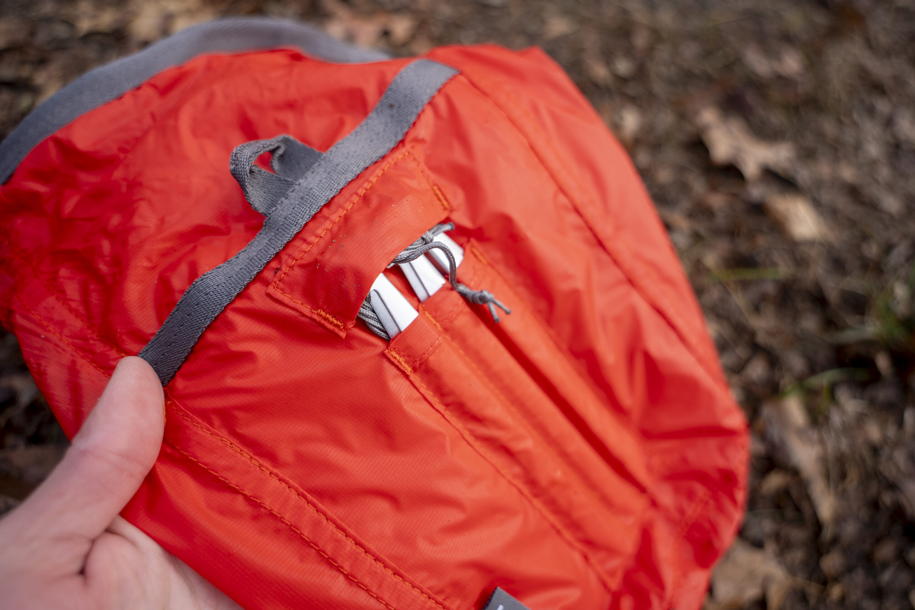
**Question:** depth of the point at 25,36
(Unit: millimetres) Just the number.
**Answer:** 297

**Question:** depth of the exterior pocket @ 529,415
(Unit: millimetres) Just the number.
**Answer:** 198

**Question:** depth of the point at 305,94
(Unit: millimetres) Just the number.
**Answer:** 199

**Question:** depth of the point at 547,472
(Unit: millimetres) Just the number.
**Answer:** 197

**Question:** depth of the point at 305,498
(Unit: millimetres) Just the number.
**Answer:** 169

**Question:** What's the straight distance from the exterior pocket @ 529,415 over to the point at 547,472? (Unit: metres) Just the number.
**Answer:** 0.019

